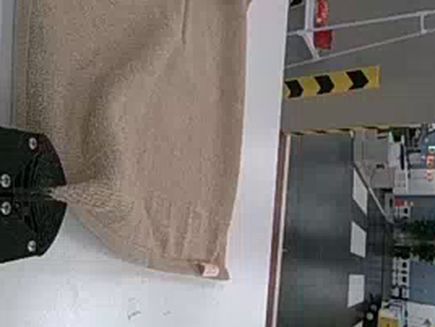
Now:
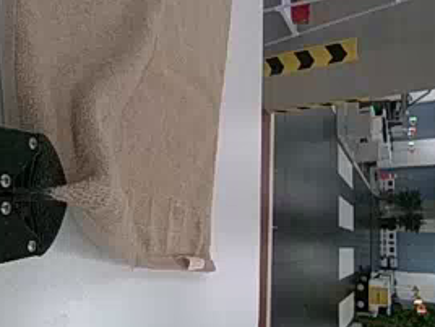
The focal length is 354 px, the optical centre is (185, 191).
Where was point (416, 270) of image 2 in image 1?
[429, 303]
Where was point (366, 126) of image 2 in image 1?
[383, 151]
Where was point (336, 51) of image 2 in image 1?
[357, 77]
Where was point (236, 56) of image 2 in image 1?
[255, 86]
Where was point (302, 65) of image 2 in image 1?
[322, 90]
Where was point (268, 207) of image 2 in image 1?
[279, 228]
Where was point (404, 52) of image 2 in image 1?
[428, 83]
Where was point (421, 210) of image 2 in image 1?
out of view
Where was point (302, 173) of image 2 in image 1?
[316, 196]
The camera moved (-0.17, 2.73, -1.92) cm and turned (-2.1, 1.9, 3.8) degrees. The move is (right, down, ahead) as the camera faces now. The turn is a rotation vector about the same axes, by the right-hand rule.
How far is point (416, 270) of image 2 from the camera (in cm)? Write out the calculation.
In image 1: (429, 303)
Lens distortion: small
Without the rotation = (429, 303) rotated by (2.1, -1.9, -3.8) degrees = (416, 271)
Disparity in y = 271 - 270 = 1 px, too small to triangulate
Depth by eye ≈ 1301.4 cm
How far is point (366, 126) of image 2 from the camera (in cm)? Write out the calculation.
In image 1: (383, 151)
Lens distortion: small
Without the rotation = (383, 151) rotated by (2.1, -1.9, -3.8) degrees = (365, 126)
Disparity in x = 365 - 366 = -1 px, too small to triangulate
Depth by eye ≈ 663.5 cm
